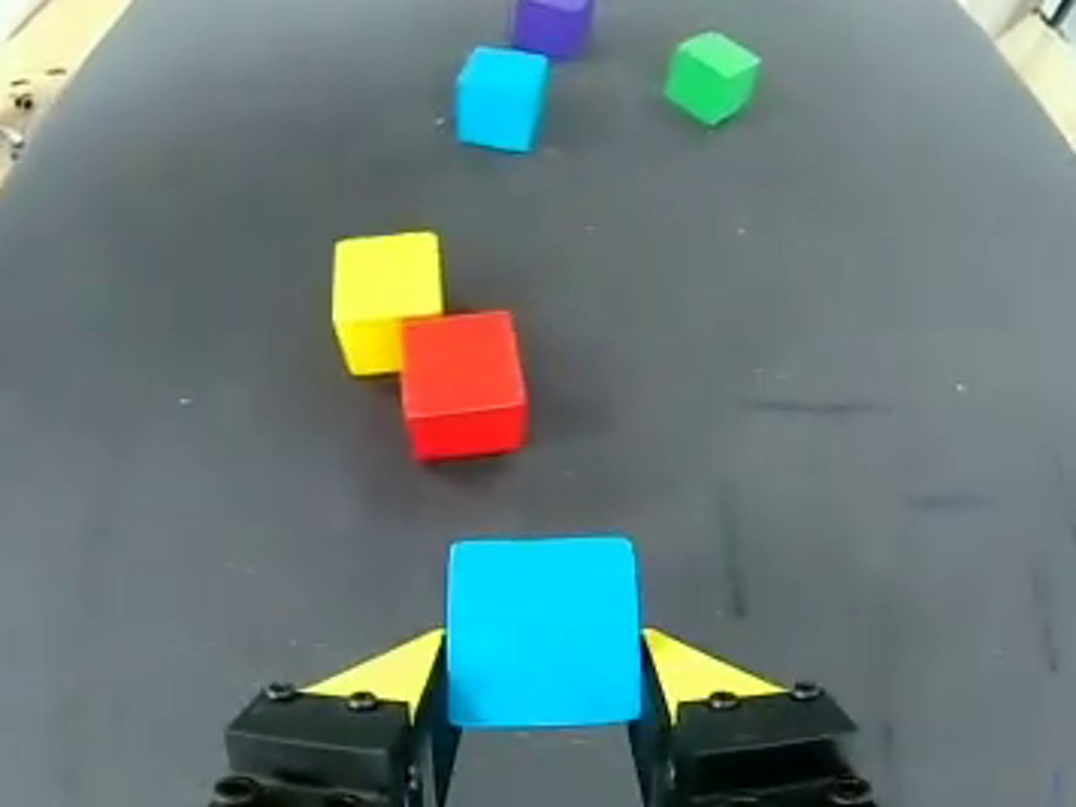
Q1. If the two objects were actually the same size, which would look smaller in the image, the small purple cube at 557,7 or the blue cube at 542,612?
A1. The small purple cube.

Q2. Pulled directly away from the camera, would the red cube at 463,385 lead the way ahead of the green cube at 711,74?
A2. No.

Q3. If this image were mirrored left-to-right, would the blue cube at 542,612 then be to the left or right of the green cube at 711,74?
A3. Right.

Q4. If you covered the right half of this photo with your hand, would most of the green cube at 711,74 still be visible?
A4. No.

